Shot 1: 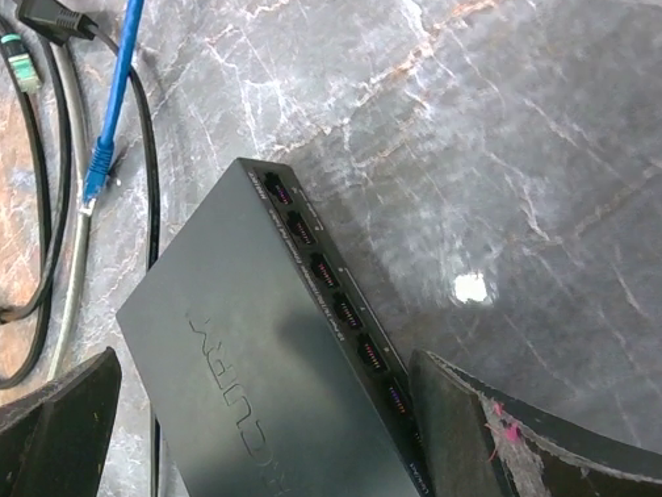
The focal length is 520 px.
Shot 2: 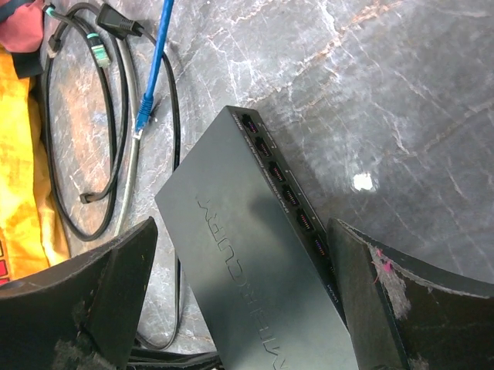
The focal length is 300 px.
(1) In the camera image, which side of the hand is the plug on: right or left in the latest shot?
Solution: left
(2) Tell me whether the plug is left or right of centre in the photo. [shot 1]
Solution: left
